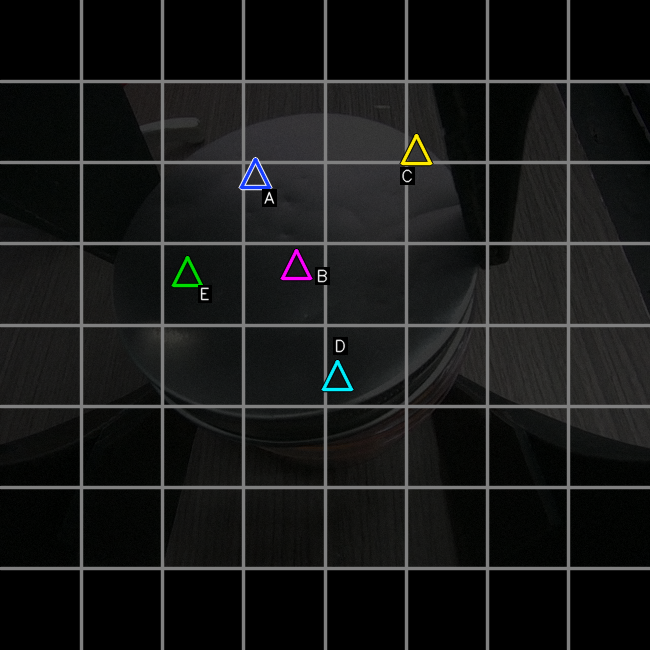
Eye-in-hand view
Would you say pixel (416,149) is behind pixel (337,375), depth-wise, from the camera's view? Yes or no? yes
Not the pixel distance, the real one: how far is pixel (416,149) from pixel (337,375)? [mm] 58
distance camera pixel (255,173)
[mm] 97
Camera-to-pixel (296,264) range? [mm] 83
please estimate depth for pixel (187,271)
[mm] 87
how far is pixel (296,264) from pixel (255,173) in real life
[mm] 30
